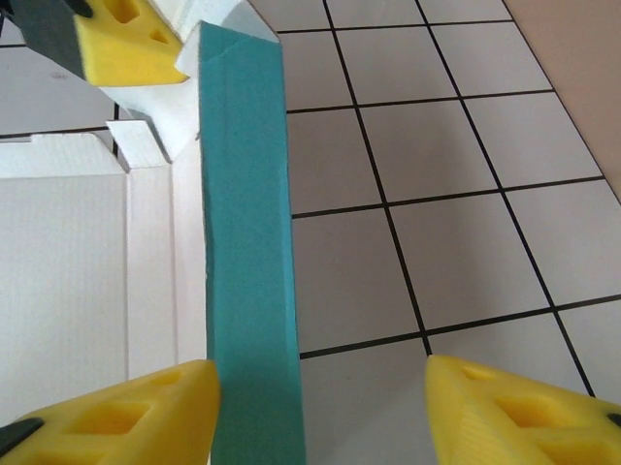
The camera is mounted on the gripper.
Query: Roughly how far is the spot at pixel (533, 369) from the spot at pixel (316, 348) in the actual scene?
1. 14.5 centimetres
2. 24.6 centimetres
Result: 1
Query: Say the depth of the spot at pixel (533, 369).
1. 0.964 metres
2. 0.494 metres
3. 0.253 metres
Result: 3
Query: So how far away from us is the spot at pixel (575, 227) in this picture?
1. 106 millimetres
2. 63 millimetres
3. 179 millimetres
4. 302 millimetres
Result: 4
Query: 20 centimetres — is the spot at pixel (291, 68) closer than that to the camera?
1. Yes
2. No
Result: 2
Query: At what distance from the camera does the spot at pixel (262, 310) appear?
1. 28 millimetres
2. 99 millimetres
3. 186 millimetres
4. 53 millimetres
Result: 2
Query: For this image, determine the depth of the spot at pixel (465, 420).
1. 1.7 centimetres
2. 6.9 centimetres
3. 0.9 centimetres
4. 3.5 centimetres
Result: 2
